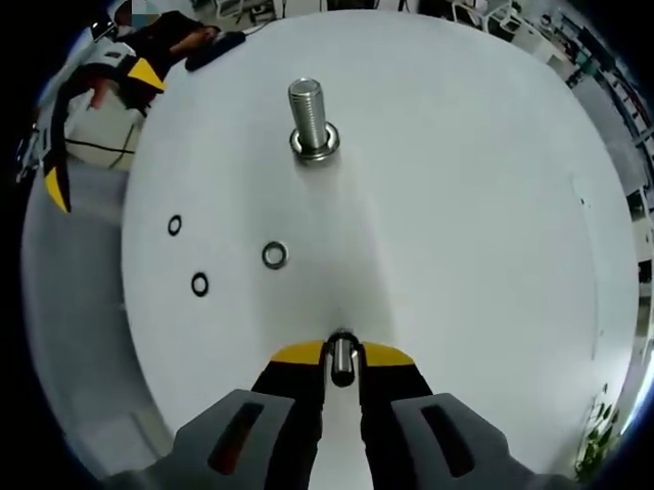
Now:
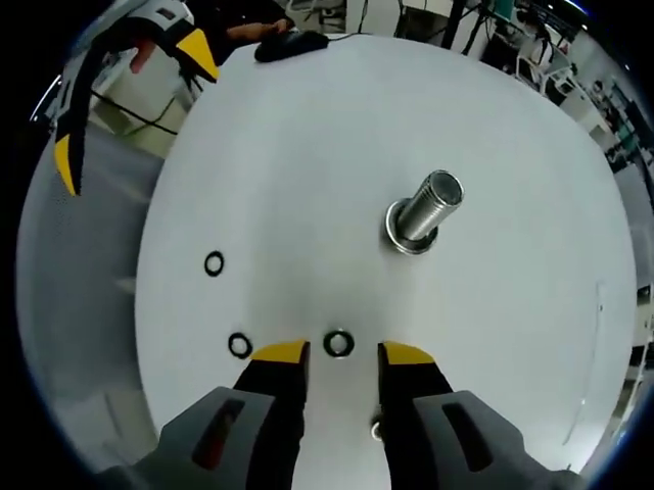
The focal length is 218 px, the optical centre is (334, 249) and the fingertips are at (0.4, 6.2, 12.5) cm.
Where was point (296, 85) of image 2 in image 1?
[224, 78]
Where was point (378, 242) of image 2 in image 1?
[294, 166]
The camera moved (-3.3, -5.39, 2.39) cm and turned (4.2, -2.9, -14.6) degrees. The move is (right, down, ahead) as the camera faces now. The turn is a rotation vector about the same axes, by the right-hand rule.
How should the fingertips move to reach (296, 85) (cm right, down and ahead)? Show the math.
Match in image 1: (224, 78)
Lens distortion: too large to triangulate
Depth by eye ≈ 18.5 cm
Right of the camera ≈ -4.1 cm
Down from the camera ≈ -18.0 cm
Offset = (right, down, depth) - fingertips = (-4.1, -18.0, 18.5) - (0.4, 6.2, 12.5) = (-4.5, -24.2, 6.0) cm
Between the fingers? no
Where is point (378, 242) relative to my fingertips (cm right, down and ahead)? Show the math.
Match in image 1: (294, 166)
Lens distortion: too large to triangulate
Depth by eye ≈ 14.1 cm
Right of the camera = (x - centre x) × depth / focal length = (378 - 334) × 14.1 / 218 = 2.8 cm
Down from the camera = (y - centre y) × depth / focal length = (242 - 249) × 14.1 / 218 = -0.5 cm
Offset = (right, down, depth) - fingertips = (2.8, -0.5, 14.1) - (0.4, 6.2, 12.5) = (2.4, -6.7, 1.6) cm
Between the fingers? no
